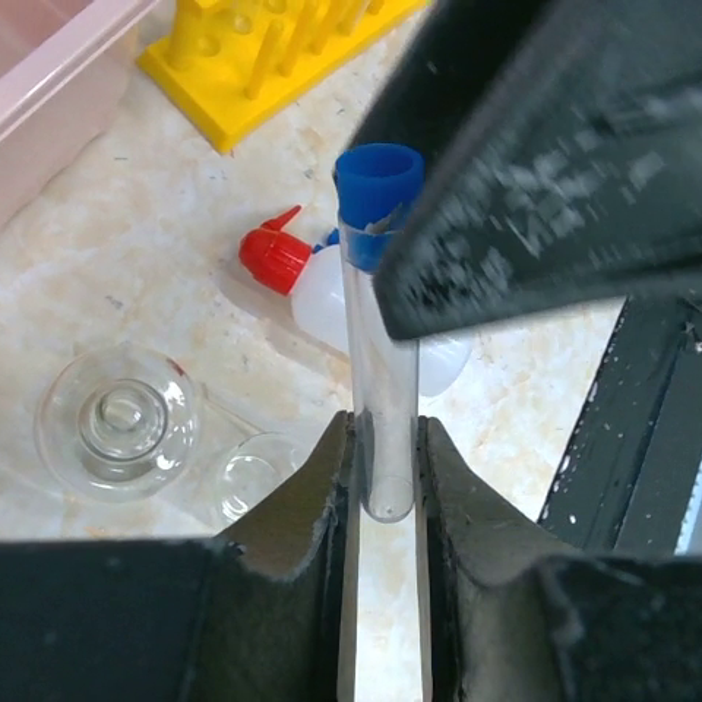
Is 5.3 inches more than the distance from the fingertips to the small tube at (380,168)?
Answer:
yes
